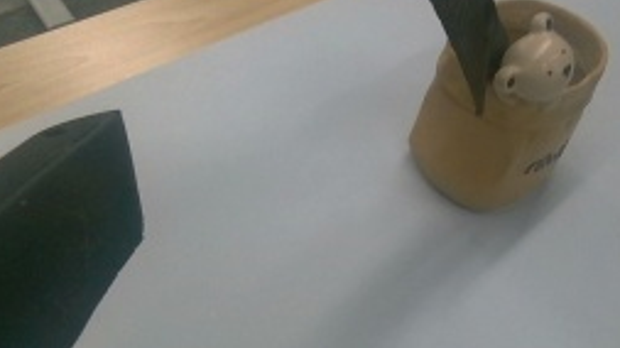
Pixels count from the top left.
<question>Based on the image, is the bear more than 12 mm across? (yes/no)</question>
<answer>yes</answer>
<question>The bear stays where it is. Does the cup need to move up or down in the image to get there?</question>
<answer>up</answer>
